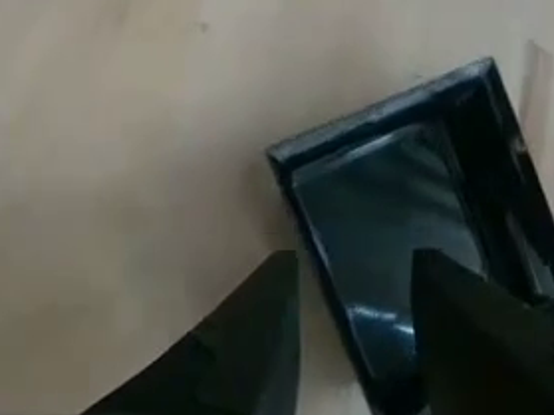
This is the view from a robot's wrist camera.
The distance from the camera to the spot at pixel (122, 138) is 118 mm.
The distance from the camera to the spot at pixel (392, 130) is 136 mm.
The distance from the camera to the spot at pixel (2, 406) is 105 mm.
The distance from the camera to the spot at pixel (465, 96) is 140 mm.
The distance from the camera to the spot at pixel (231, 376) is 66 mm.
